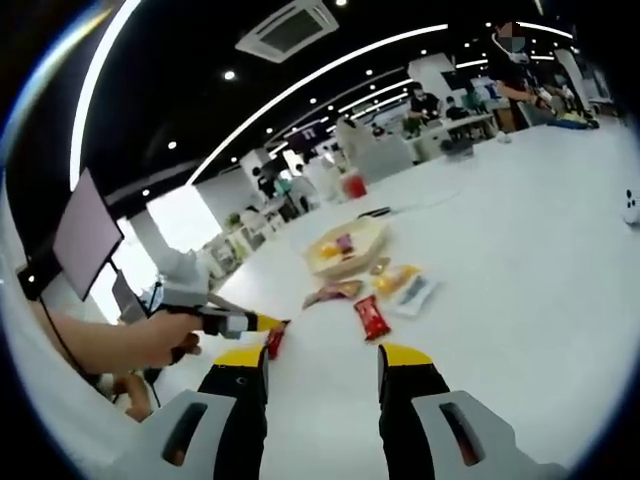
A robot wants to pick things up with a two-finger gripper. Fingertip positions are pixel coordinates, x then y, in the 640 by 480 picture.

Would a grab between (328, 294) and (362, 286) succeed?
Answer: No

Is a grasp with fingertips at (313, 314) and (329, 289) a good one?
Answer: No

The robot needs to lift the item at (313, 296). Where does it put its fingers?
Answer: [[334, 304], [354, 278]]

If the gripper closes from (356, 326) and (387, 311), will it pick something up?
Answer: Yes

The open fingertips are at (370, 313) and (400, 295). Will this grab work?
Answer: No

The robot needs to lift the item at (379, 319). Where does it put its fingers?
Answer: [[355, 325], [386, 308]]

